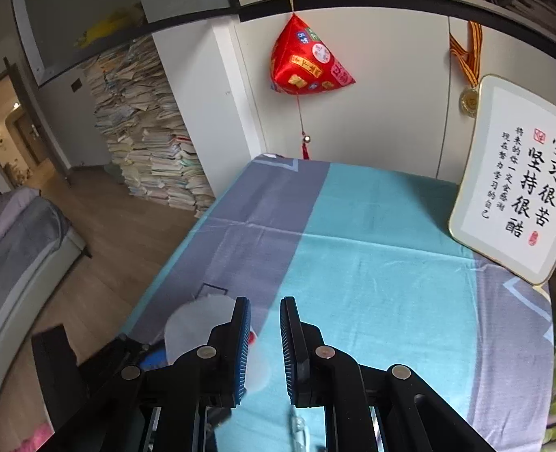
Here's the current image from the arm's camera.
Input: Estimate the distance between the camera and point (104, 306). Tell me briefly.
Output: 929 mm.
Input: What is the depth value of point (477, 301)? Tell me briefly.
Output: 222 mm or so.
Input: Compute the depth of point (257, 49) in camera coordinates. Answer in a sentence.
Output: It's 527 mm away.
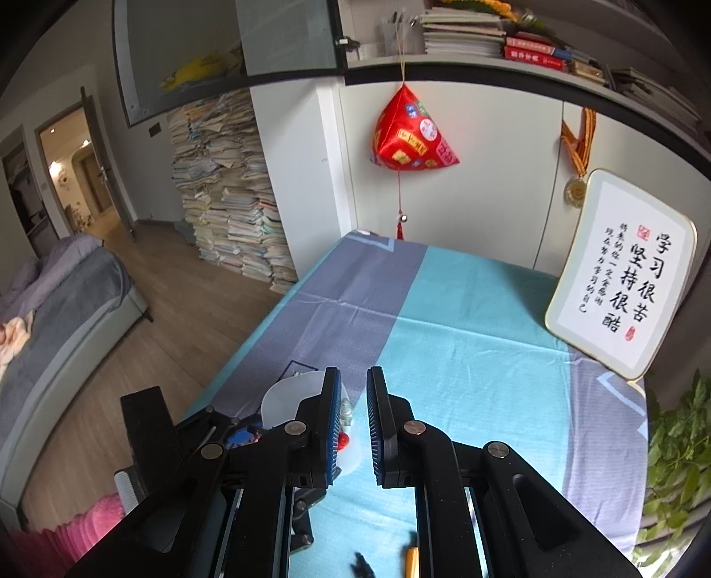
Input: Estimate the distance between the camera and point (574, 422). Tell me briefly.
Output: 216 mm.
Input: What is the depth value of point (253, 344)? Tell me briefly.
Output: 361 mm or so.
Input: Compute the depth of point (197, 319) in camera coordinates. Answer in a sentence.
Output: It's 1186 mm away.
